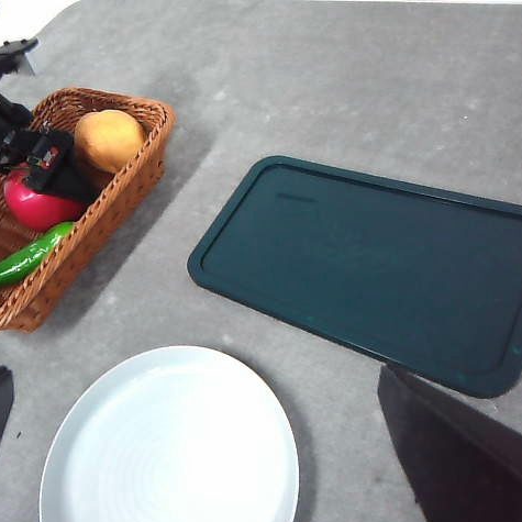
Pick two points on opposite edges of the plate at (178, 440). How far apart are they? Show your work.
Physical span ≈ 17.7 cm
Opposite edges: (55, 436), (292, 436)
Apparent span = 292 − 55 = 237 px
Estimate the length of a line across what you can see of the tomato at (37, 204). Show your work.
Physical span ≈ 6.4 cm
Opposite edges: (4, 186), (64, 220)
Apparent span = √((64 − 4)² + (220 − 186)²) = 69 px
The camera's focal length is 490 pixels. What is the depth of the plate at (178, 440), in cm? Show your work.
Distance from the camera = focal length × physical span ÷ apparent span = 490 × 17.7 ÷ 237 = 36.6 cm
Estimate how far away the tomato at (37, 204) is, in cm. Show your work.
Distance from the camera = focal length × physical span ÷ apparent span = 490 × 6.4 ÷ 69 = 45.4 cm
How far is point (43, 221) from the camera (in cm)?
47.9
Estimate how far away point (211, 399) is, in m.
0.369
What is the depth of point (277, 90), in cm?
56.1
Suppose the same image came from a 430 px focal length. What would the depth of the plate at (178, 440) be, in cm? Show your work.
Distance from the camera = focal length × physical span ÷ apparent span = 430 × 17.7 ÷ 237 = 32.1 cm
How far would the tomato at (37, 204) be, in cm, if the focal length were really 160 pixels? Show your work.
Distance from the camera = focal length × physical span ÷ apparent span = 160 × 6.4 ÷ 69 = 14.8 cm
